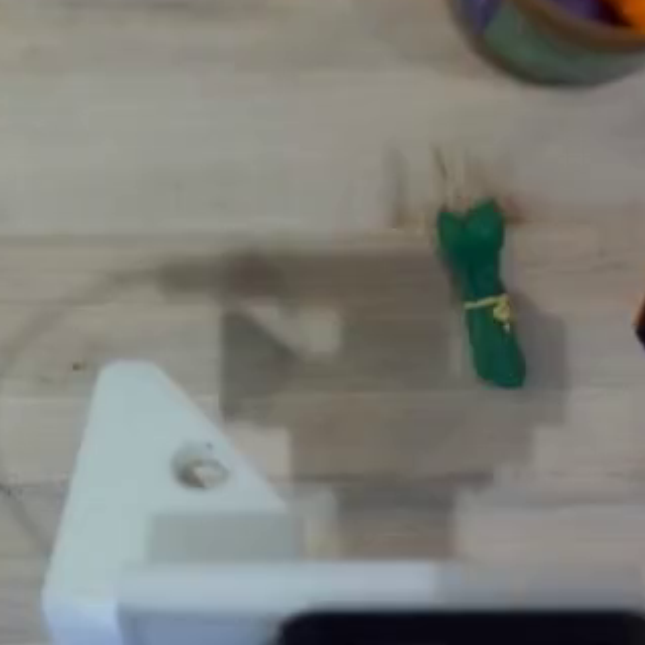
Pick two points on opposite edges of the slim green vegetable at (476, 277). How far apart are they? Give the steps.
True span: about 9.8 cm
Edge pixels: (467, 207), (492, 385)
Span in pixels = sqrt((492 - 467)^2 + (385 - 207)^2) = 180 px
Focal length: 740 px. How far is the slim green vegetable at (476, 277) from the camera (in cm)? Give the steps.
Depth = focal length * true span / span in pixels = 740 * 9.8 / 180 = 40.3 cm
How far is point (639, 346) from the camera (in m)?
0.41
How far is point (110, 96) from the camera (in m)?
0.44
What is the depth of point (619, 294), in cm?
42.0
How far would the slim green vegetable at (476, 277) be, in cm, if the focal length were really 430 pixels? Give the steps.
Depth = focal length * true span / span in pixels = 430 * 9.8 / 180 = 23.4 cm
